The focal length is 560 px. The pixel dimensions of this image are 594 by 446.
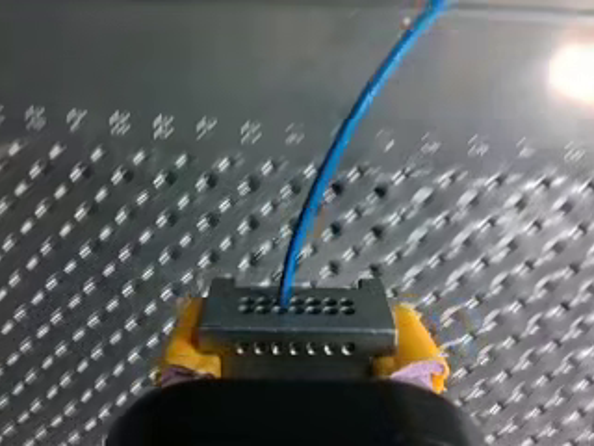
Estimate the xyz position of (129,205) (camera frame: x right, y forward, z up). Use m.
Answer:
(-0.081, 0.268, 0.008)

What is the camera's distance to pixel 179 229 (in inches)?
10.63

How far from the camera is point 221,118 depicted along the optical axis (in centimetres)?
25.0

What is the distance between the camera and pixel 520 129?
0.24 meters

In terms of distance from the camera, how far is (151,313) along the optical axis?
28.8cm

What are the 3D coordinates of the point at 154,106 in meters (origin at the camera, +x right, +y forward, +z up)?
(-0.063, 0.250, 0.052)

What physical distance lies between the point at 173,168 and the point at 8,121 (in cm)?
7.9

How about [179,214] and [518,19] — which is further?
[179,214]

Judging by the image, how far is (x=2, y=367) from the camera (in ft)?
1.01

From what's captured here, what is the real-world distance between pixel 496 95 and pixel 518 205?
5.0 centimetres

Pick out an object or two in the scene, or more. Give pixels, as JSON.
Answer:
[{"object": "grey connector", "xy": [294, 316]}, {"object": "blue cable", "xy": [331, 168]}]

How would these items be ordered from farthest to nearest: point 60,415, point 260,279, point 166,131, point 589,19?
point 60,415 > point 260,279 > point 166,131 > point 589,19

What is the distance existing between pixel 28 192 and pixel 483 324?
0.23 m

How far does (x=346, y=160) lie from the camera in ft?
0.82

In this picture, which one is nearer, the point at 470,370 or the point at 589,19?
the point at 589,19

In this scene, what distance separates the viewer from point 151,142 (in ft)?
0.84

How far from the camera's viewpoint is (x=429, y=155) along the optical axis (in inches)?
9.73

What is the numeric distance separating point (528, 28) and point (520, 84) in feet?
0.07
